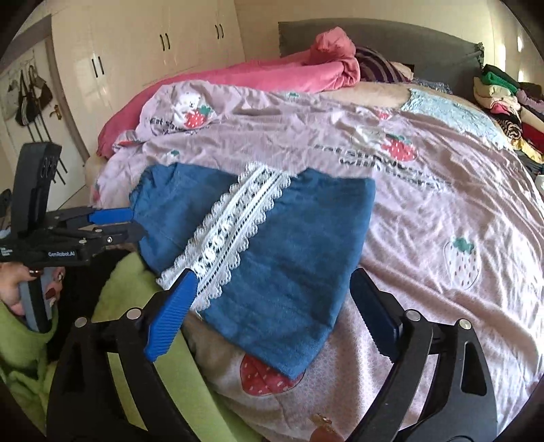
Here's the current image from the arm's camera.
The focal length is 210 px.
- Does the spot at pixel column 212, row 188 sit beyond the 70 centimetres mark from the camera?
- No.
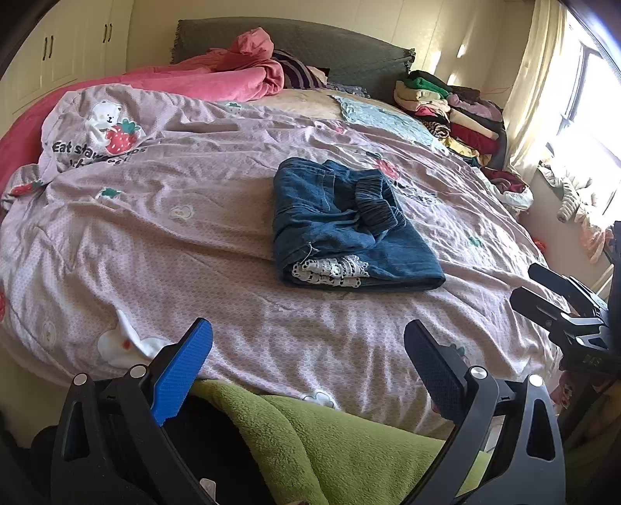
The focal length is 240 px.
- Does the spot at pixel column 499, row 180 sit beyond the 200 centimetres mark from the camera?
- No.
